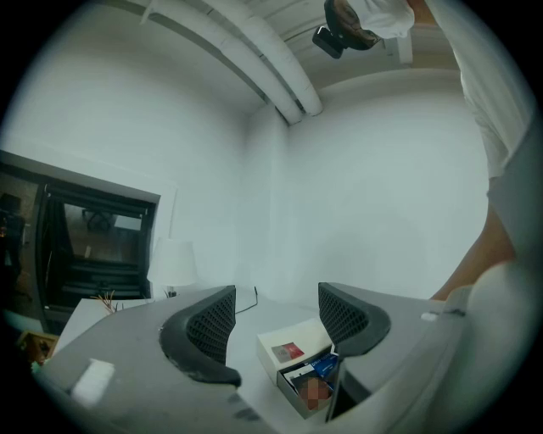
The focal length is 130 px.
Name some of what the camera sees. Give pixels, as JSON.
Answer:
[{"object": "open box", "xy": [289, 397]}]

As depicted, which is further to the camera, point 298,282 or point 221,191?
point 221,191

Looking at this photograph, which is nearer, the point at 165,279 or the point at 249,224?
the point at 165,279

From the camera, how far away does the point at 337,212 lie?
30.01 inches

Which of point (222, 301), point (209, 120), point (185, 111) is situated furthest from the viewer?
point (209, 120)

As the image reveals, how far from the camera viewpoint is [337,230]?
0.747m

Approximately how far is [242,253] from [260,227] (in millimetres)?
265

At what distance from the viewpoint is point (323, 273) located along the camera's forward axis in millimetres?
752

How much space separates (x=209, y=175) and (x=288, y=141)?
2.462 feet

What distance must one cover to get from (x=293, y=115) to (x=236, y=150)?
61.4 centimetres

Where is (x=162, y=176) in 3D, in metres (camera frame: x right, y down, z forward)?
(-0.662, -0.245, 0.614)

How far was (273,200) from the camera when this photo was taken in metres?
0.849

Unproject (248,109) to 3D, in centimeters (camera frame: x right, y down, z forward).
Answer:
(-25.4, -113.9, 110.7)

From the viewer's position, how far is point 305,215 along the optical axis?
2.904 feet

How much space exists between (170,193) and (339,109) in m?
1.408

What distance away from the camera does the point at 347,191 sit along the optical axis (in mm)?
738

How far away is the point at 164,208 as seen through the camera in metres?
0.614

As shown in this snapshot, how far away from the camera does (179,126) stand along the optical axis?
67.0 cm
